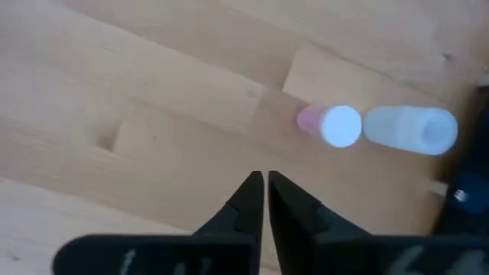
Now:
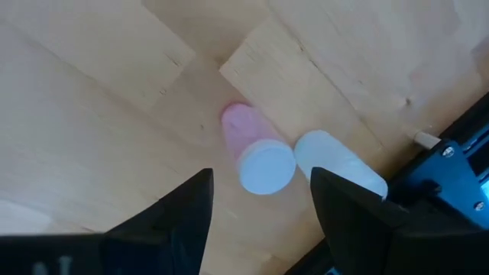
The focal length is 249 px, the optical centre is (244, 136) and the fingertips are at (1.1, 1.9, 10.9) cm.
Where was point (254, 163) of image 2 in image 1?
[330, 123]
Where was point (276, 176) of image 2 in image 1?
[350, 129]
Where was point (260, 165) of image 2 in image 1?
[335, 123]
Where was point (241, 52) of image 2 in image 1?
[292, 72]
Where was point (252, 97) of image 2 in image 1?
[312, 99]
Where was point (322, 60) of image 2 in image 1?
[352, 55]
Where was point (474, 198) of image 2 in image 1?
out of view
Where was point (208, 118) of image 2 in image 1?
[287, 125]
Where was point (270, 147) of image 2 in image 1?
[336, 108]
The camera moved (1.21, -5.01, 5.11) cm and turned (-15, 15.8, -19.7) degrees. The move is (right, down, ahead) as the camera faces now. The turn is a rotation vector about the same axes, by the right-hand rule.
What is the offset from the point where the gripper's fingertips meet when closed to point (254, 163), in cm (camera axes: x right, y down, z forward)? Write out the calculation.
Same point in image 1: (330, 123)
Lens distortion: small
With the camera's turn undone = (330, 123) rotated by (15, -15.8, 19.7) degrees = (271, 77)
Shift in y = 77 - 163 = -86 px
Pixels from centre = 77 - 136 = -59 px
Depth = (focal length · move down - pixels from centre · move ahead) / shift = (249 · (-5.01) - (-59) · 5.11) / (-86) = (-1247.49 - (-301.49)) / (-86) = -946 / (-86) = 11.0 cm
Right of the camera = (x - centre x) · depth / focal length = (254 - 244) · 11.0 / 249 = 0.4 cm
Down from the camera = (y - centre y) · depth / focal length = (163 - 136) · 11.0 / 249 = 1.2 cm
From the fingertips = (right, down, depth) - fingertips = (0.4, 1.2, 11.0) - (1.1, 1.9, 10.9) = (-0.7, -0.7, 0.1) cm
Between the fingers? yes
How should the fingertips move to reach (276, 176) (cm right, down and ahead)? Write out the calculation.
Same point in image 1: (350, 129)
Lens distortion: small
With the camera's turn undone = (350, 129) rotated by (15, -15.8, 19.7) degrees = (285, 89)
Shift in y = 89 - 176 = -87 px
Pixels from centre = 89 - 136 = -47 px
Depth = (focal length · move down - pixels from centre · move ahead) / shift = (249 · (-5.01) - (-47) · 5.11) / (-87) = (-1247.49 - (-240.17)) / (-87) = -1007.32 / (-87) = 11.6 cm
Right of the camera = (x - centre x) · depth / focal length = (276 - 244) · 11.6 / 249 = 1.5 cm
Down from the camera = (y - centre y) · depth / focal length = (176 - 136) · 11.6 / 249 = 1.9 cm
From the fingertips = (right, down, depth) - fingertips = (1.5, 1.9, 11.6) - (1.1, 1.9, 10.9) = (0.4, 0.0, 0.7) cm
Between the fingers? maybe
